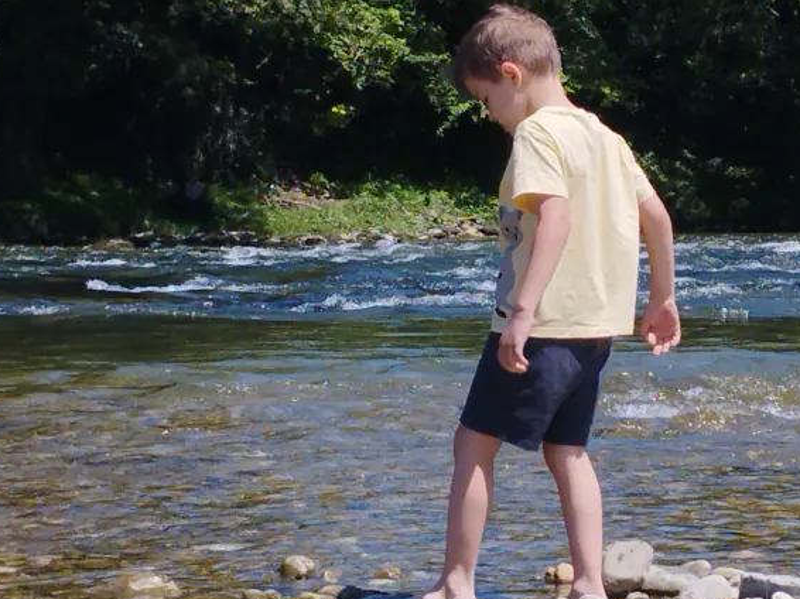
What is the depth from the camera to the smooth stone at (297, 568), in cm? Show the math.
Edges: (278, 567), (316, 567)
Physical size across the view ≈ 11.2 cm
Size in the image = 316 − 278 = 38 px
Focal length ≈ 1670 px
Depth = focal length × physical size / size in the image = 1670 × 11.2 / 38 = 492.2 cm
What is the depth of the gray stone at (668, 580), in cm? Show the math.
Edges: (646, 572), (696, 578)
Physical size across the view ≈ 14.4 cm
Size in the image = √((696 − 646)² + (578 − 572)²) = 50 px
Depth = focal length × physical size / size in the image = 1670 × 14.4 / 50 = 481.0 cm
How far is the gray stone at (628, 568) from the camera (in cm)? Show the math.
Edges: (623, 539), (623, 597)
Physical size across the view ≈ 16.6 cm
Size in the image = 597 − 539 = 58 px
Depth = focal length × physical size / size in the image = 1670 × 16.6 / 58 = 478.0 cm
